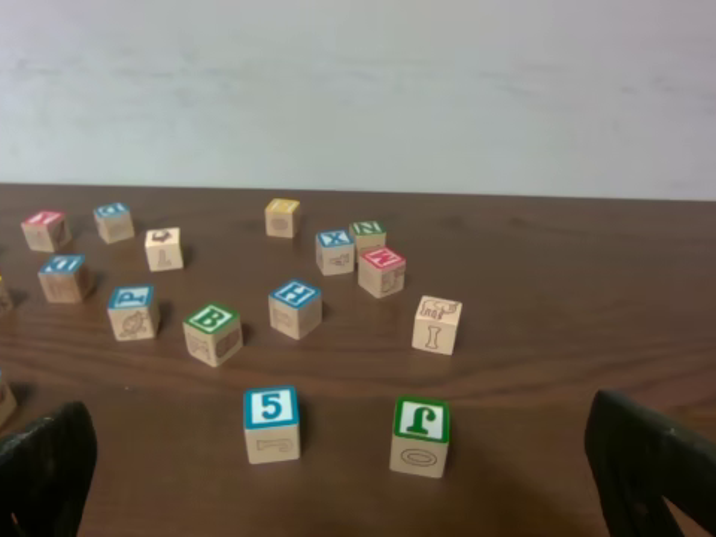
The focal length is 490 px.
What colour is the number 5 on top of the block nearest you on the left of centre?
Blue
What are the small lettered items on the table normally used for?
Playing and learning letters
Quick one: the spot at pixel x=290, y=334 or the green cube seen at x=421, y=433, which is farther out from the camera?
spot at pixel x=290, y=334
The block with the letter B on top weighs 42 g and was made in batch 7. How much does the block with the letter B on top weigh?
42 g
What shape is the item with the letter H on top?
A cube
